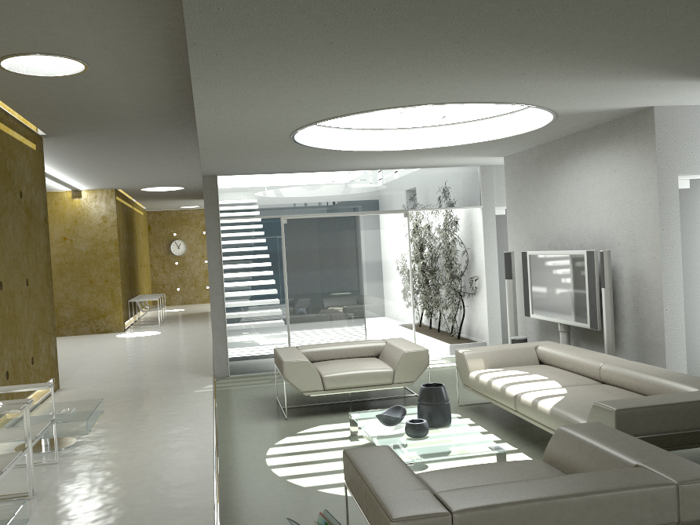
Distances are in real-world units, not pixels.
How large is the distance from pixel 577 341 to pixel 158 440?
4.47 m

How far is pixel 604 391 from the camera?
5.29 meters

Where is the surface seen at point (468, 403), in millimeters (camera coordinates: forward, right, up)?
(6991, 1182, -1415)

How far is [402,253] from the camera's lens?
9.74 m

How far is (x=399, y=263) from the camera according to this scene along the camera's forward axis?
31.9 feet

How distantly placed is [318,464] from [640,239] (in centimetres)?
355

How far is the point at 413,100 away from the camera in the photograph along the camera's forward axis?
524cm

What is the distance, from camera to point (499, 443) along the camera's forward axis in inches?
219

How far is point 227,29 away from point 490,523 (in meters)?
2.49

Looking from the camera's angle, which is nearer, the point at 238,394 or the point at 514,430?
the point at 514,430

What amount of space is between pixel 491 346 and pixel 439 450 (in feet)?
7.48

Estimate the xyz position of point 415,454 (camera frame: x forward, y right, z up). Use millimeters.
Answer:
(4725, 444, -1304)

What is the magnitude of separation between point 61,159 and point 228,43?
334 inches

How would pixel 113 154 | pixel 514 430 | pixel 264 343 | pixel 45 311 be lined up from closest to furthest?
pixel 514 430 < pixel 45 311 < pixel 264 343 < pixel 113 154

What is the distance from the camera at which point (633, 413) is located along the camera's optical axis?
4.19m

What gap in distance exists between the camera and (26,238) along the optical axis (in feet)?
26.0

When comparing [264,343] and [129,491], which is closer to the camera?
[129,491]

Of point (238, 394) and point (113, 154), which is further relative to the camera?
point (113, 154)

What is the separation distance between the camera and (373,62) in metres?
4.08

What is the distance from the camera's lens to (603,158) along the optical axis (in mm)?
6904

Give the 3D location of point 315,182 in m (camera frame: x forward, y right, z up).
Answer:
(9.53, -0.48, 1.10)

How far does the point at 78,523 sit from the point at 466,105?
16.5ft

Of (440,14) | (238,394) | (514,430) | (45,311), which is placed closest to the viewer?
(440,14)
